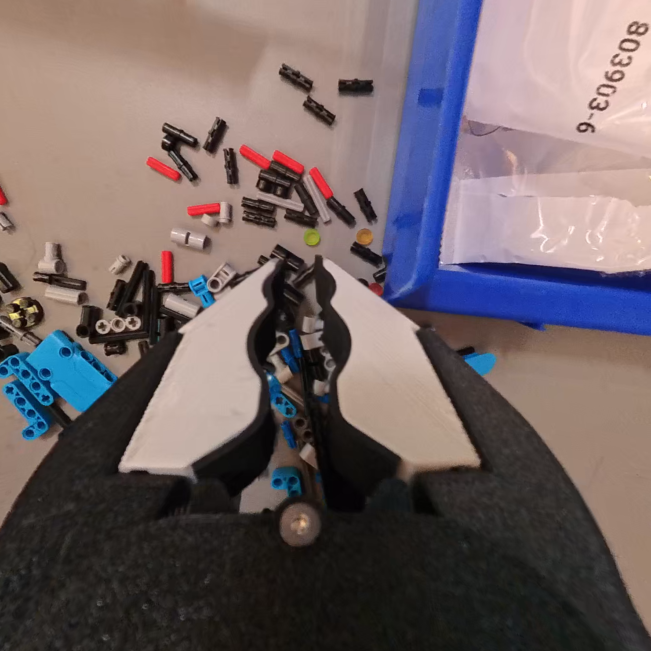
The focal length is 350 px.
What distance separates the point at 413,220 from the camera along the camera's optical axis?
93mm

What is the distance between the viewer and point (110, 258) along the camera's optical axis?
0.171 m

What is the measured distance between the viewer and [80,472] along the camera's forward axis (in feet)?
0.203

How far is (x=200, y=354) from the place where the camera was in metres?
0.086

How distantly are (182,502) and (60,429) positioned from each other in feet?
0.583

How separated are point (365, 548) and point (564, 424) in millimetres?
200

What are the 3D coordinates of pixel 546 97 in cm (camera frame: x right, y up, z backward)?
(6.9, 7.2, -11.0)

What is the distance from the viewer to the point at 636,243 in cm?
12.9

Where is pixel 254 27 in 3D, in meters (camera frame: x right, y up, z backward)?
(-0.033, 0.139, -0.151)

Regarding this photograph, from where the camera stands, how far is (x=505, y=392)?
7.92 inches

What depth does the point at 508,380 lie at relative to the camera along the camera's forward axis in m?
0.200

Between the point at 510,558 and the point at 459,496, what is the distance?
0.011 metres

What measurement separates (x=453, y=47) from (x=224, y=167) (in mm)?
120

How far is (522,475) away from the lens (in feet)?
0.217

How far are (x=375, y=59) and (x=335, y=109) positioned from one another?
0.029 metres

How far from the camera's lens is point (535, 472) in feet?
0.219

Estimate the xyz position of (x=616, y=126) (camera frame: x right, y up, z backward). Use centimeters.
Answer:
(8.6, 6.0, -10.6)
